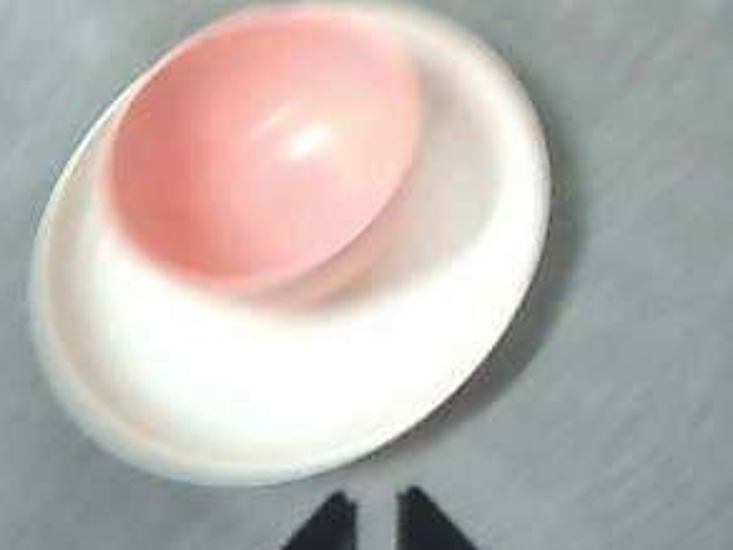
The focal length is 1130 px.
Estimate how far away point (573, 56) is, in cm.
46.9
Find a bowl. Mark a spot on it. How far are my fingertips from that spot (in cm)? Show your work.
Where the fingertips would meet: at (380, 529), depth ≈ 12.3 cm
Bowl: at (264, 141), depth ≈ 46.3 cm
Ahead = object depth - fingertip depth = 46.3 - 12.3 = 34.0 cm
Right of the fingertips ≈ -4.5 cm
Down from the fingertips ≈ -7.7 cm
Straight-line distance = sqrt(ahead^2 + right^2 + down^2) = sqrt(34.0^2 + (-4.5)^2 + (-7.7)^2) = 35.2 cm
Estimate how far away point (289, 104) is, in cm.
45.7
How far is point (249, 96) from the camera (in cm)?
45.3
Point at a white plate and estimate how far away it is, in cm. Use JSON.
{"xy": [209, 388], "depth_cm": 43.0}
